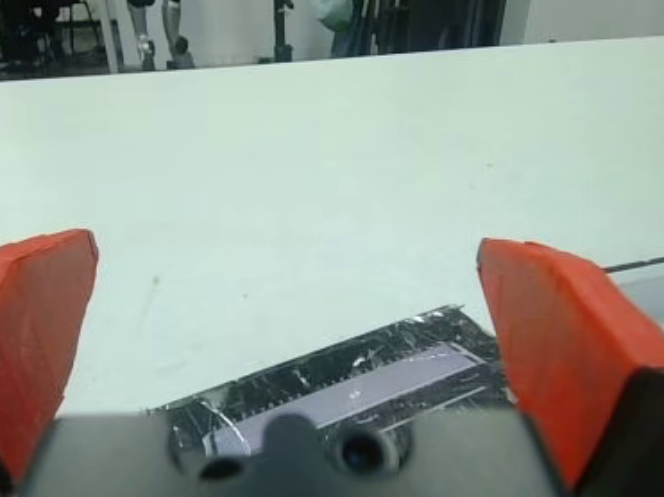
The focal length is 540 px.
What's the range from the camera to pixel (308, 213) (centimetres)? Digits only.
30.2
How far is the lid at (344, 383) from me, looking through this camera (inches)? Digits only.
6.5
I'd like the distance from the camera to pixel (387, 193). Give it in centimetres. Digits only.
32.7
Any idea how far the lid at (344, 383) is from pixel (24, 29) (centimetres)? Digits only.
249.9
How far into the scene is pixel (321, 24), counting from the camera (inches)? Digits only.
72.9
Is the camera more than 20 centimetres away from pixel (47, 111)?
yes
